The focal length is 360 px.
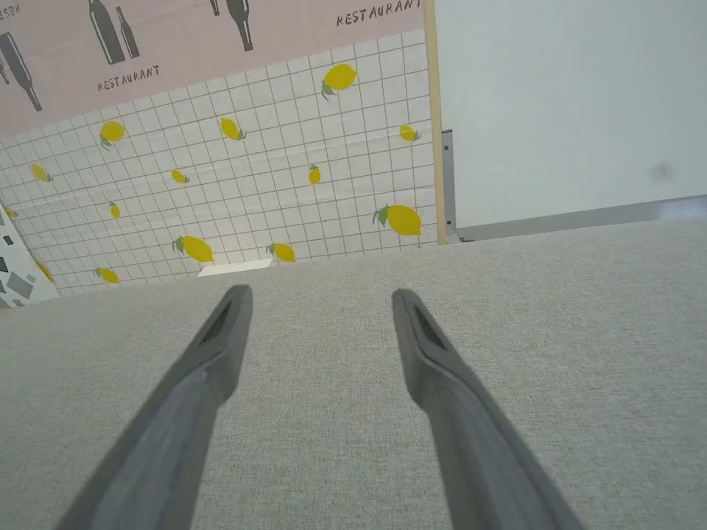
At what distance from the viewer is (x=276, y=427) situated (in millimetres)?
236

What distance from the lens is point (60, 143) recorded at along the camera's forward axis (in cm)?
86.6

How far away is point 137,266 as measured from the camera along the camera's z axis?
1.049 metres

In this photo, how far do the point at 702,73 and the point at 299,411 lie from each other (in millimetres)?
1241

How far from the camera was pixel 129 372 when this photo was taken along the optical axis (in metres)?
0.303

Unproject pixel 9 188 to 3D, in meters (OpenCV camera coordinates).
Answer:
(-1.001, -0.224, 0.931)

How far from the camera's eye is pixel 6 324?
1.539ft

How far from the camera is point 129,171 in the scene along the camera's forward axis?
35.47 inches

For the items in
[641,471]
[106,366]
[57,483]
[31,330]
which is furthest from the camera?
[31,330]

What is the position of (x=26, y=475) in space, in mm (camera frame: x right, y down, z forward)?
(-229, 149, 224)

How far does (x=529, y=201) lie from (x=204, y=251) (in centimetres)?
93.6

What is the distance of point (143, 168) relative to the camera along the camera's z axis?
0.896 metres

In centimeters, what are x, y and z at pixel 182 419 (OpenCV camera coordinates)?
(-3.0, 2.7, 6.1)

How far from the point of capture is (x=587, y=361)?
0.827 feet

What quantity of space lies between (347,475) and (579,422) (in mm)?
132

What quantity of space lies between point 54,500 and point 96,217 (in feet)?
3.232

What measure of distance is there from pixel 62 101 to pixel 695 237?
120.0 cm

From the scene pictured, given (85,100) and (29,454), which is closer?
(29,454)

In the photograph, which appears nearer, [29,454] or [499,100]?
[29,454]

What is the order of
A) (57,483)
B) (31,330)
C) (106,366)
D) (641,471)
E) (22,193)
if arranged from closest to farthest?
(641,471) < (57,483) < (106,366) < (31,330) < (22,193)

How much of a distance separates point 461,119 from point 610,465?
0.946 meters

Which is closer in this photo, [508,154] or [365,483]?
[365,483]

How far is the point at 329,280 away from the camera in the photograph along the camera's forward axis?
402 millimetres
